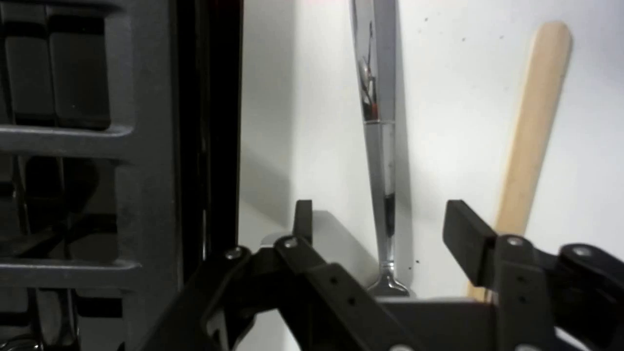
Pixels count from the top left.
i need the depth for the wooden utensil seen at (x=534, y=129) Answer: It's 16.6 centimetres away.
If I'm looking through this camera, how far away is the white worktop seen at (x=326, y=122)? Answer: Depth: 16.4 centimetres.
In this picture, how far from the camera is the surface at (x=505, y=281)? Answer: The surface at (x=505, y=281) sits about 9.4 centimetres away.
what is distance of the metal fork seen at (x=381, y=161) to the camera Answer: Its depth is about 16.7 centimetres.
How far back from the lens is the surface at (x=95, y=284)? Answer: Close to 13.5 centimetres.
